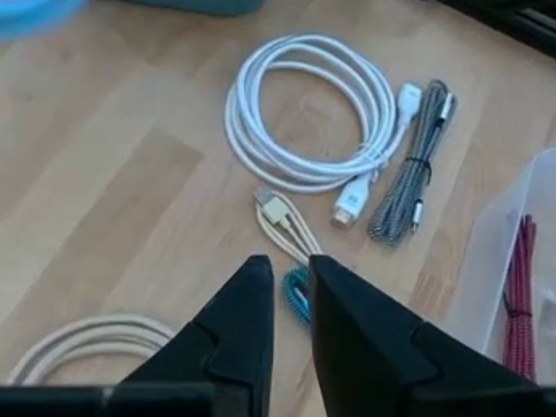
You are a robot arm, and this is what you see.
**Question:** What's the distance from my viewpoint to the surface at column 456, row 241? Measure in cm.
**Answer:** Depth: 42.2 cm.

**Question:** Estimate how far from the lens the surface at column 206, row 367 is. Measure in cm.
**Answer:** Estimated at 6.2 cm.

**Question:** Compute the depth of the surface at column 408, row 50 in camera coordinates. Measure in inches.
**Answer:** 19.5 in from the camera.

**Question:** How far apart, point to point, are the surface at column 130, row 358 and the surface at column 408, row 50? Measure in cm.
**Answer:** Around 36.5 cm.

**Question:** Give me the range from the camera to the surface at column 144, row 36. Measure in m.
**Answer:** Depth: 0.442 m.

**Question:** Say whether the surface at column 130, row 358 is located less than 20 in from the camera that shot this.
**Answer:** yes

